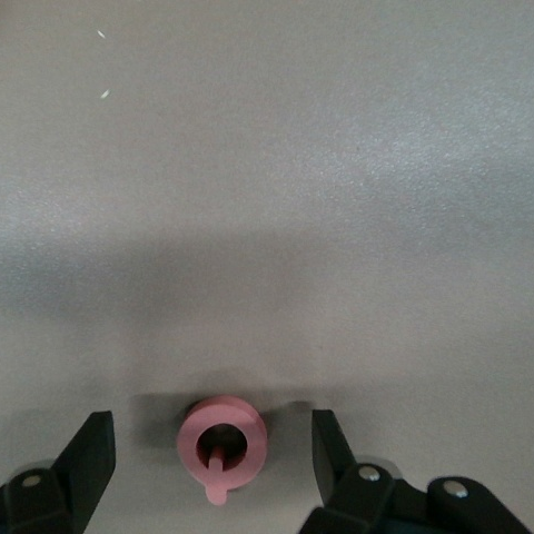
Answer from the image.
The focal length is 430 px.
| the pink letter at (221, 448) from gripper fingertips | 9 millimetres |
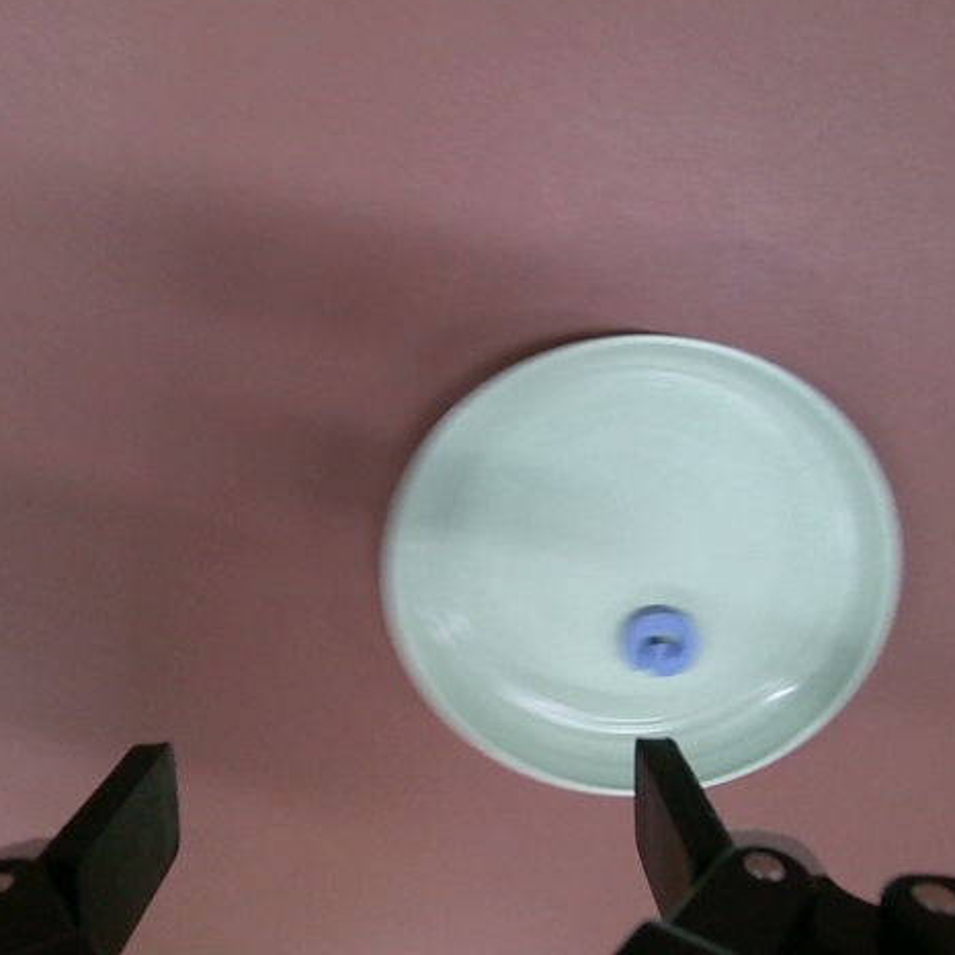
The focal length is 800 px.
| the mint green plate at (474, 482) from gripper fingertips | 173 millimetres |
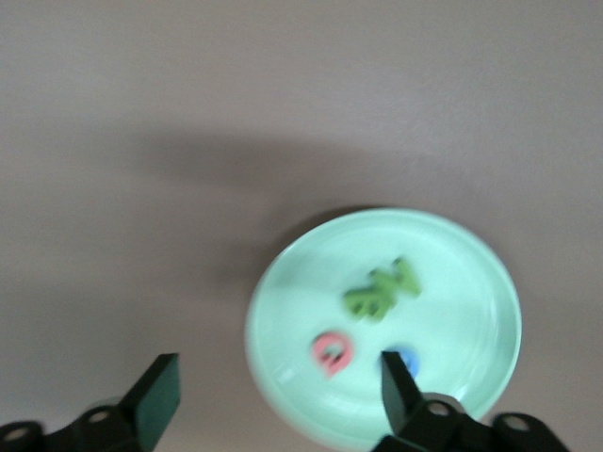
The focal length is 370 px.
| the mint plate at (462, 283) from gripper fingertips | 173 millimetres |
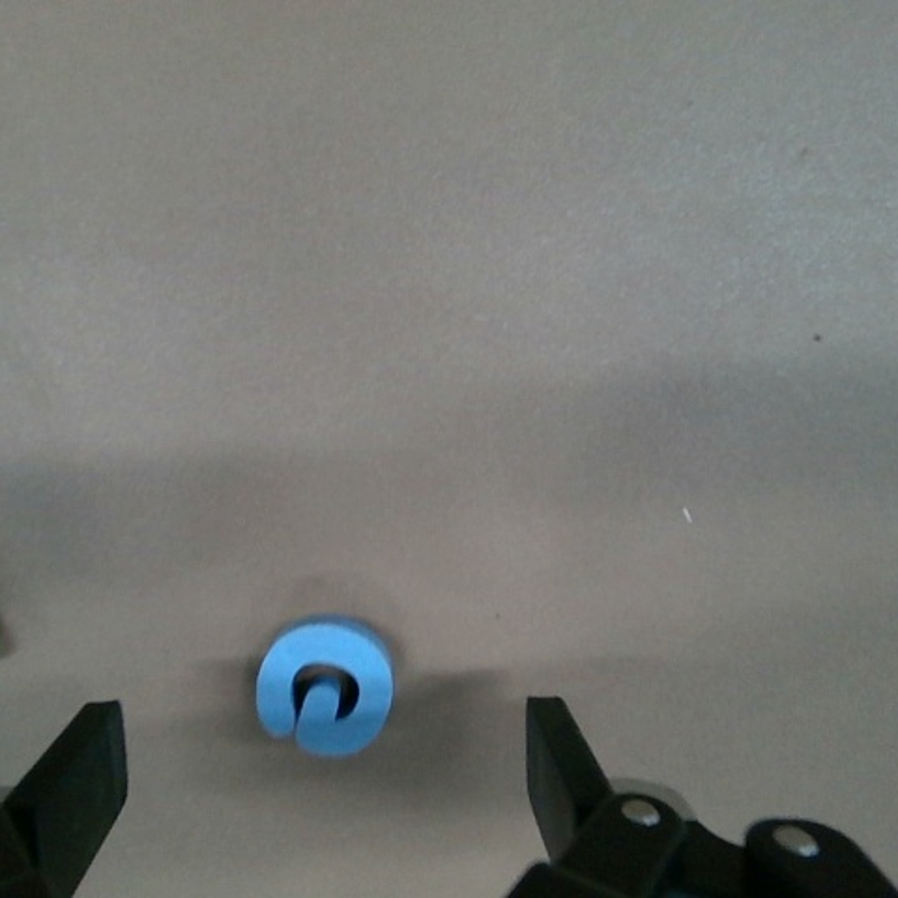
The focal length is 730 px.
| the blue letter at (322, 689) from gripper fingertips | 6 millimetres |
